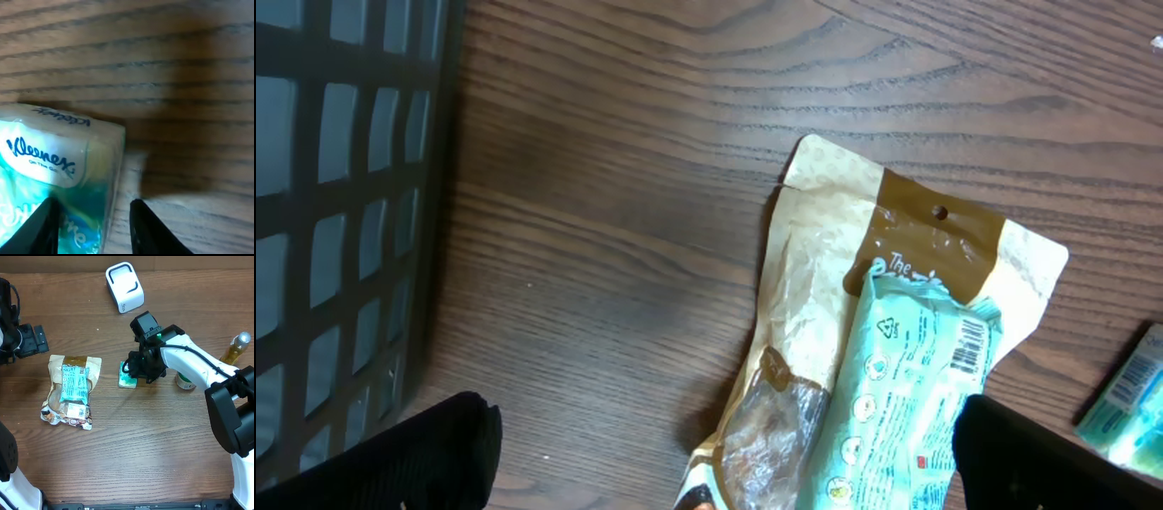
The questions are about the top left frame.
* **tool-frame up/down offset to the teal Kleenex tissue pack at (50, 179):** up: 0.019 metres
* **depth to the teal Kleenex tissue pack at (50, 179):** 0.083 metres
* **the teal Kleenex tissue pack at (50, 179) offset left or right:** left: 0.018 metres
